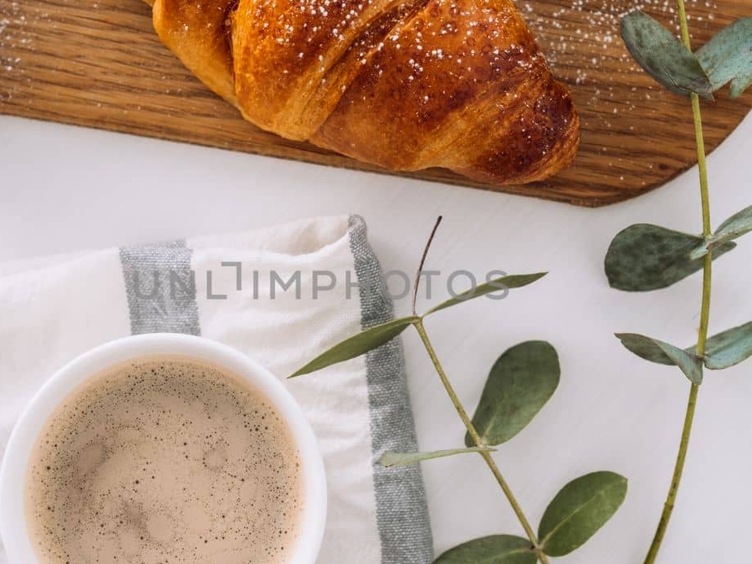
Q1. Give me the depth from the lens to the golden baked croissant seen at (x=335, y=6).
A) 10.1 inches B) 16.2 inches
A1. B) 16.2 inches

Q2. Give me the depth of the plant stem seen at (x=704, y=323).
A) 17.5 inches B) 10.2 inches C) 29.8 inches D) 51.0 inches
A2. A) 17.5 inches

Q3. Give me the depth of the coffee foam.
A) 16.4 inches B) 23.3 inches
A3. A) 16.4 inches

